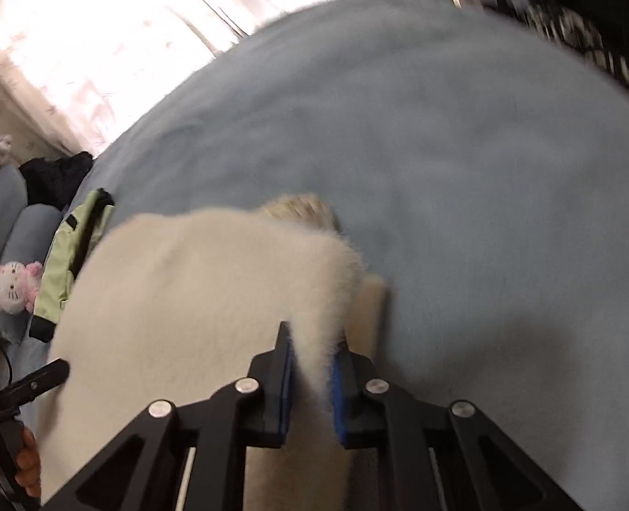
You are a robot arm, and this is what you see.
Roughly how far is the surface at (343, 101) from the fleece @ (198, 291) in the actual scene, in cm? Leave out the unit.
23.3
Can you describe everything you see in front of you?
Your black gripper is pinching the edge of a soft cream fabric item lying on a blue-grey fabric surface. To the left are a light green and black item, a dark cloth and a pink-and-white plush toy, with part of another gripper and someone's fingers at the lower left. Bright light comes through curtains at the upper left.
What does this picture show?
It shows a black two-jaw gripper holding a fold of fuzzy cream fabric over a blue-grey fabric surface.
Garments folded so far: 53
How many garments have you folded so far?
53 garments
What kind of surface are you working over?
It is a soft, blue-grey fabric surface that looks like a bed or a large cushion.
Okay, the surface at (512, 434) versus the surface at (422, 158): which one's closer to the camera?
surface at (512, 434)
